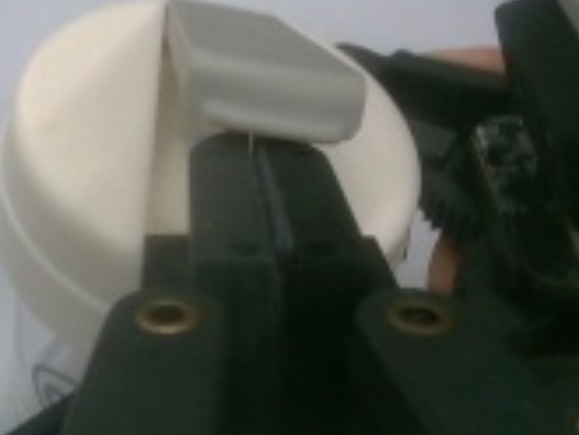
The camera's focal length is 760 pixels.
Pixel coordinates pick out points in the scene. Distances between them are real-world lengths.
As the crow flies, the point at (363, 243) to the point at (408, 387) is 2.5 centimeters.
In the real scene, the point at (464, 173) and the point at (524, 394) are separated by 11.7 centimeters, point to point.
In the depth comparison of the point at (180, 121) and the point at (408, 387), the closer one is the point at (408, 387).
The point at (159, 240) is at a depth of 9.4 centimeters.
Along the camera's viewing axis, the point at (464, 173) is 17.9 centimeters out.
The depth of the point at (363, 243) is 8.8 centimeters.
Relative to the camera, the point at (524, 394) sits at a depth of 6.6 centimeters.
